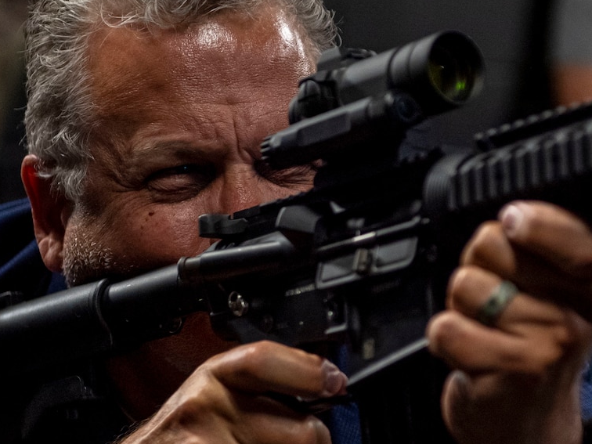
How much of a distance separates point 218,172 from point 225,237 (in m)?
0.09

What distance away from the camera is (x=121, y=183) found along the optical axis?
124cm

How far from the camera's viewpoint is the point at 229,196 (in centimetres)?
119

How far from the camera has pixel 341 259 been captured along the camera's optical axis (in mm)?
1027

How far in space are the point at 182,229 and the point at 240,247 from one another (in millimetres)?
128

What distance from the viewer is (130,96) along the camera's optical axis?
1.24m

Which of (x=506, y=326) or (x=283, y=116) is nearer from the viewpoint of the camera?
(x=506, y=326)

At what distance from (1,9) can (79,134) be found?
1321mm

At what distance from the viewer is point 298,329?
42.0 inches

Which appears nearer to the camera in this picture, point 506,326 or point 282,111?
point 506,326

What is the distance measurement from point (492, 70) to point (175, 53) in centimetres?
238

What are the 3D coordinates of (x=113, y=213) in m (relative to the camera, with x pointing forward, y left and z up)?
(1.26, 0.15, 0.01)

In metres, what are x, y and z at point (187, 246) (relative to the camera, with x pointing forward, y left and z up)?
(1.22, 0.08, -0.02)

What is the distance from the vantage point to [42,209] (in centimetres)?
138

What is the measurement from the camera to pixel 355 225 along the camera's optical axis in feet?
3.35

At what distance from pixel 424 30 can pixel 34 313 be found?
2314 mm

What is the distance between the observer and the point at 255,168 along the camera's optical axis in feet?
3.92

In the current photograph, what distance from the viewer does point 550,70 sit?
3.46m

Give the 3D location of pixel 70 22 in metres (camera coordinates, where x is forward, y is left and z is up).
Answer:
(1.32, 0.19, 0.17)

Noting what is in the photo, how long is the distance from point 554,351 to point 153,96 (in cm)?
48
